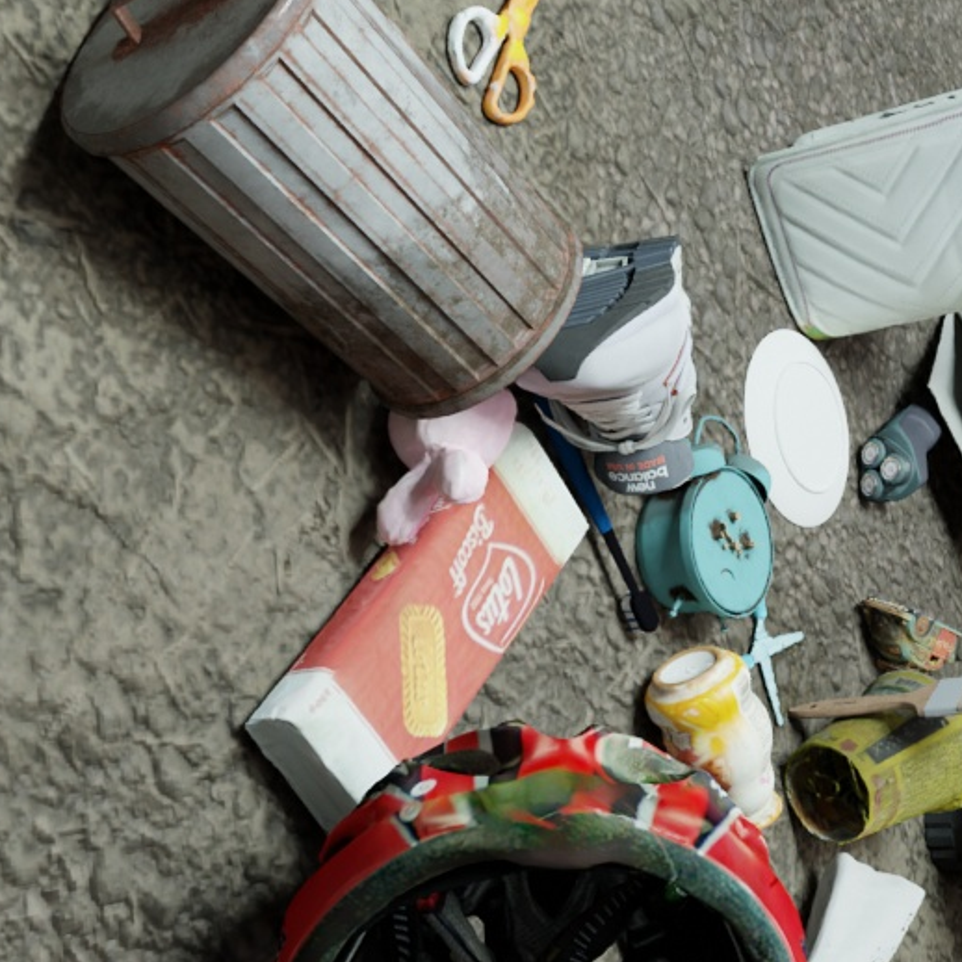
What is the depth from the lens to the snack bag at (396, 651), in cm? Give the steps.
Edge pixels: (553, 467), (294, 794)
True size across the line of sight ≈ 19.9 cm
Size in the image = √((553 - 294)² + (794 - 467)²) = 417 px
Focal length ≈ 1700 px
Depth = focal length × true size / size in the image = 1700 × 19.9 / 417 = 81.1 cm
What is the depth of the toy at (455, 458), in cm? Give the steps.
Edge pixels: (397, 412), (397, 546)
True size across the line of sight ≈ 6.4 cm
Size in the image = 546 - 412 = 134 px
Depth = focal length × true size / size in the image = 1700 × 6.4 / 134 = 81.2 cm
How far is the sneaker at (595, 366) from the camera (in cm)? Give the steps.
Edge pixels: (613, 245), (613, 492)
True size across the line of sight ≈ 12.9 cm
Size in the image = 492 - 245 = 247 px
Depth = focal length × true size / size in the image = 1700 × 12.9 / 247 = 88.8 cm
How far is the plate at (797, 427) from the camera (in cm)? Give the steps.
Edge pixels: (781, 328), (811, 527)
True size across the line of sight ≈ 13.6 cm
Size in the image = √((811 - 781)² + (527 - 328)²) = 201 px
Depth = focal length × true size / size in the image = 1700 × 13.6 / 201 = 115.0 cm
